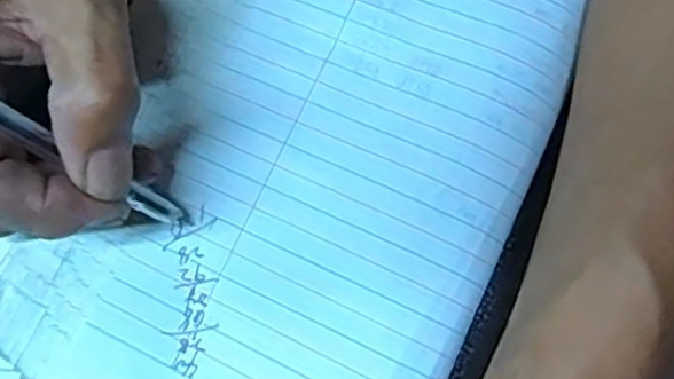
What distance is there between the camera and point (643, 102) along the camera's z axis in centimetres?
22.1

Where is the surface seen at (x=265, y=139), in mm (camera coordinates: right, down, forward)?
(-24, -17, 260)

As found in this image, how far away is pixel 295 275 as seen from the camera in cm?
25.1

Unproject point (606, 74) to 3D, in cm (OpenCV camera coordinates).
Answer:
(8.1, -3.5, 23.4)

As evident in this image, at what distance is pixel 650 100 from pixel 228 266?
13.7cm

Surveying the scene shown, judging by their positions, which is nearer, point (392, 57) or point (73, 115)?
point (73, 115)

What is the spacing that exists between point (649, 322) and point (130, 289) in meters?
0.155

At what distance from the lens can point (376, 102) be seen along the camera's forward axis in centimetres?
25.6

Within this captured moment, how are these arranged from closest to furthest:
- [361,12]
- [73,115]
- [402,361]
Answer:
[73,115] → [402,361] → [361,12]

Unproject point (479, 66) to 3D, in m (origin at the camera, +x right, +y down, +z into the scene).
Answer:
(0.046, -0.040, 0.253)

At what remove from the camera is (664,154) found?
0.216 m

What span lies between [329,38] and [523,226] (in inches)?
3.51

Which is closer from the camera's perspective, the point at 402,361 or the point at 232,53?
the point at 402,361

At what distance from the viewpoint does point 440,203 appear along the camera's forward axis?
249 millimetres

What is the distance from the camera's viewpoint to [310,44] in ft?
0.867

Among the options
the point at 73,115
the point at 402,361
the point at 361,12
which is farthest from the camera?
the point at 361,12

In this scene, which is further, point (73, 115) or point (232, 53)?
point (232, 53)

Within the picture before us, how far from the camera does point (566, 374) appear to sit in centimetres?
20.6

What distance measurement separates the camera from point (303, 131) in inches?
10.16

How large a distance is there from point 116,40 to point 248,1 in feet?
0.239

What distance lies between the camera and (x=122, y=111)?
0.213 meters

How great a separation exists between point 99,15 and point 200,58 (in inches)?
2.50

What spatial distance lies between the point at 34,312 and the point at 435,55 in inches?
6.07
